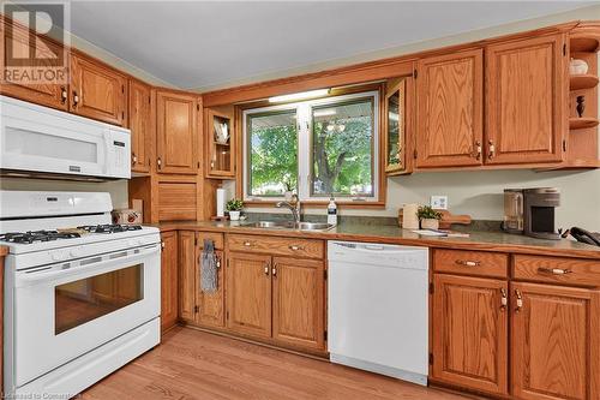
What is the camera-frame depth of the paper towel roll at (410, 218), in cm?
218.8
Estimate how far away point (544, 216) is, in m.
1.792
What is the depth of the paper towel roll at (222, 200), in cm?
298.6
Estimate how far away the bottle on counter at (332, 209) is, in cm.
255.9
